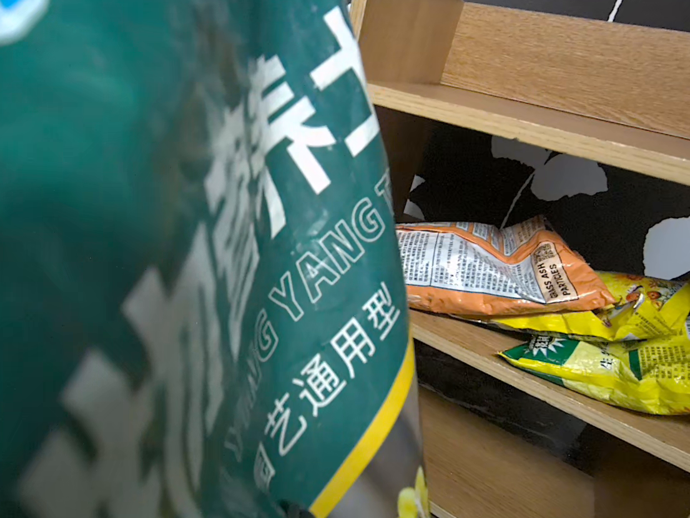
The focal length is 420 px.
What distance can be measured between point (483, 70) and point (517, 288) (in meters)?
0.28

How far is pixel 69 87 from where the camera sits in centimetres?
5.3

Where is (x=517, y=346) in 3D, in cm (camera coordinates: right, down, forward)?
(13.0, 6.6, 35.1)

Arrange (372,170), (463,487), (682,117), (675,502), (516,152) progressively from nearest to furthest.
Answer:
(372,170)
(675,502)
(463,487)
(682,117)
(516,152)

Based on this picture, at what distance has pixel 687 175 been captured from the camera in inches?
10.18

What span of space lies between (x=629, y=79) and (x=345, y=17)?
44.1 centimetres

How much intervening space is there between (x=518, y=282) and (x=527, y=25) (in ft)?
0.93

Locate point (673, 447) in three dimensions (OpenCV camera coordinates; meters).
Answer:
(0.204, 0.113, 0.298)

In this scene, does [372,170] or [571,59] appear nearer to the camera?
[372,170]

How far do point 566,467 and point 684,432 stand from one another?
0.20 metres

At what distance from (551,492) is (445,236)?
0.27 m

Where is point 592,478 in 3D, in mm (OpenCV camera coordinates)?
(253, 216, 474)

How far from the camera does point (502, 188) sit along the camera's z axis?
2.091 feet

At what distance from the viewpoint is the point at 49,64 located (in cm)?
5.2

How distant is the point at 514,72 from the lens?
50.0 cm

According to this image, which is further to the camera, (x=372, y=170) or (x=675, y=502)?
(x=675, y=502)

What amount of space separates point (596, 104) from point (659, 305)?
0.23m

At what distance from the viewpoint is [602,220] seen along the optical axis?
647mm

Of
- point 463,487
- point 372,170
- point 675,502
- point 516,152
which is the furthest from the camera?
point 516,152

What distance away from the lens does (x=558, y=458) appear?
0.49 metres

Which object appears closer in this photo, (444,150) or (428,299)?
(428,299)

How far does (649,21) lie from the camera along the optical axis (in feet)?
1.84

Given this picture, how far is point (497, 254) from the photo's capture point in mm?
383
